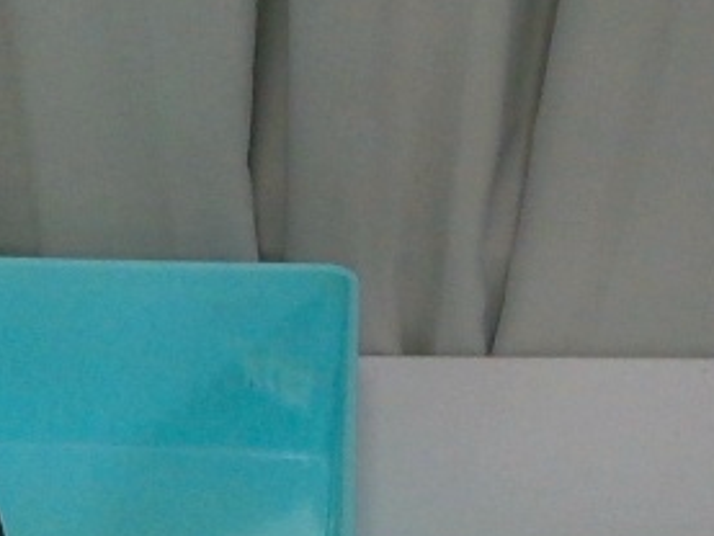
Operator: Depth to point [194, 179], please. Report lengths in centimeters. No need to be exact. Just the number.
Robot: 49
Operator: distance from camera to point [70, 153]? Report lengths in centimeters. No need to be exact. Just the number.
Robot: 48
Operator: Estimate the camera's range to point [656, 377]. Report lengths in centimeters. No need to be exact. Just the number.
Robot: 56
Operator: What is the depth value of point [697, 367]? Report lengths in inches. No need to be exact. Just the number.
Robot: 23
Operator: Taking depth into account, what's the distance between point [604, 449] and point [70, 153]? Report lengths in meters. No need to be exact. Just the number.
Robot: 0.30
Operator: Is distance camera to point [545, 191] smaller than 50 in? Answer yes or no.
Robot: yes
